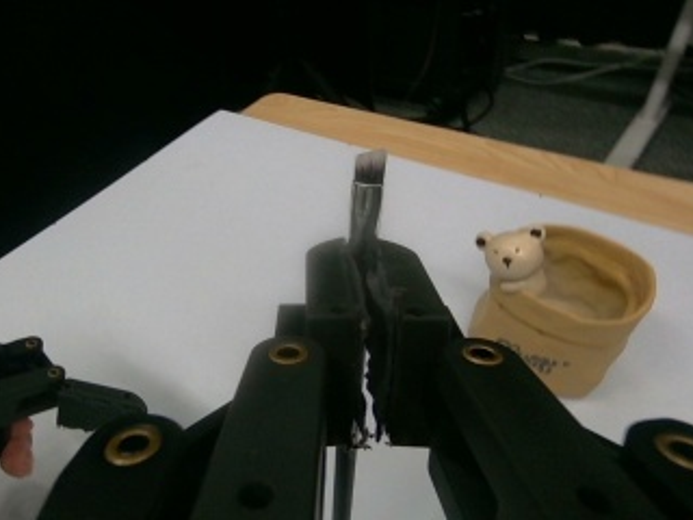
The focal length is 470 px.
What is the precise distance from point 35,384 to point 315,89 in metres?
1.47

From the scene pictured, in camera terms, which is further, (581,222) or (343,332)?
(581,222)

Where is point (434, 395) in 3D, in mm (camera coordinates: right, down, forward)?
(14, 22, 79)

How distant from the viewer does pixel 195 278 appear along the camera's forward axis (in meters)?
0.38

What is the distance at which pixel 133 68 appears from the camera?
3.483ft

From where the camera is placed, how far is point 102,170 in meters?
1.06

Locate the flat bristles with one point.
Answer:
(369, 172)

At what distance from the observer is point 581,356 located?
254mm

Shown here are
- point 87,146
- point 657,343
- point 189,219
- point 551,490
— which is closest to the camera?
point 551,490

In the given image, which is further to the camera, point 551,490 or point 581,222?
point 581,222

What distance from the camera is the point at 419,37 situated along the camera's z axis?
4.739ft

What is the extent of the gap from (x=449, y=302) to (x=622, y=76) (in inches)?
71.33

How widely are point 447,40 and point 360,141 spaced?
42.84 inches

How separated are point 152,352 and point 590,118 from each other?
166.0 centimetres

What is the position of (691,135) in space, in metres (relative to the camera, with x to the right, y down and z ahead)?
(1.024, -0.371, 1.474)

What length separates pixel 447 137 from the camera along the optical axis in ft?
1.74

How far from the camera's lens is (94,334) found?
1.151 ft

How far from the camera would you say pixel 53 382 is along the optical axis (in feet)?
0.67
